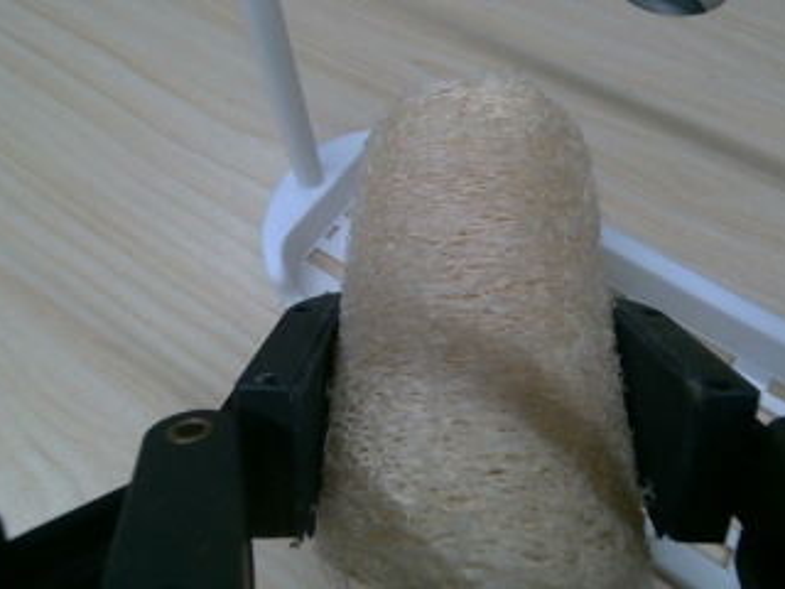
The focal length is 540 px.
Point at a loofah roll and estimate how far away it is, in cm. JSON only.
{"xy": [484, 496], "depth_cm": 6.2}
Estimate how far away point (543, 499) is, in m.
0.063
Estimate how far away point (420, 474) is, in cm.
6.4
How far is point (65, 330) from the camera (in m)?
0.147
